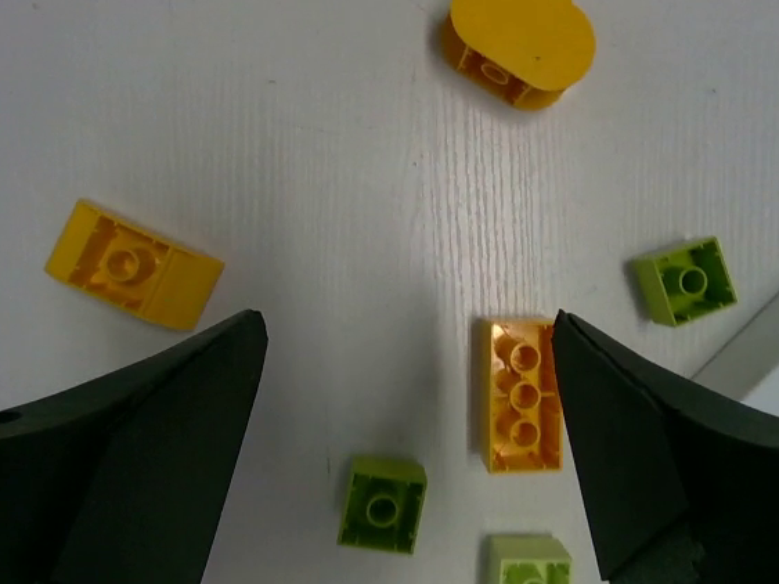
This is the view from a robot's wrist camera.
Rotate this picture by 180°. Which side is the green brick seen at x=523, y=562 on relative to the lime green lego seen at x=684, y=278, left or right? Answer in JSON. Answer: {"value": "right"}
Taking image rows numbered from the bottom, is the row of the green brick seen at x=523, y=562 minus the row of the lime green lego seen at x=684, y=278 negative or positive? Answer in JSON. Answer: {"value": "negative"}
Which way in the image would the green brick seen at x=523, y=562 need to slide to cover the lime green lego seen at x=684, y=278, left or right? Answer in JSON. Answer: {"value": "right"}
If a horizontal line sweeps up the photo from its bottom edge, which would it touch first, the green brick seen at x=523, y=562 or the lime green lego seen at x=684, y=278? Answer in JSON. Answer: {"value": "the green brick"}
